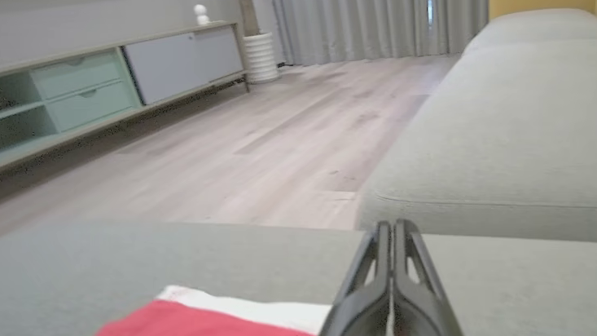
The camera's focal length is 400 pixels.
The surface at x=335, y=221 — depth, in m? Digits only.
1.132

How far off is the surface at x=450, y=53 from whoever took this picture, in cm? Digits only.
331.4

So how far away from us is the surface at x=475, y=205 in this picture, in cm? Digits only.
44.1

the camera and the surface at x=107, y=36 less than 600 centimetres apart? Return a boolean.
True

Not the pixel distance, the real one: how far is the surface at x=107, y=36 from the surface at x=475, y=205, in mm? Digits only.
2605

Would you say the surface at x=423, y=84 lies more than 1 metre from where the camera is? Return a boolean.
True

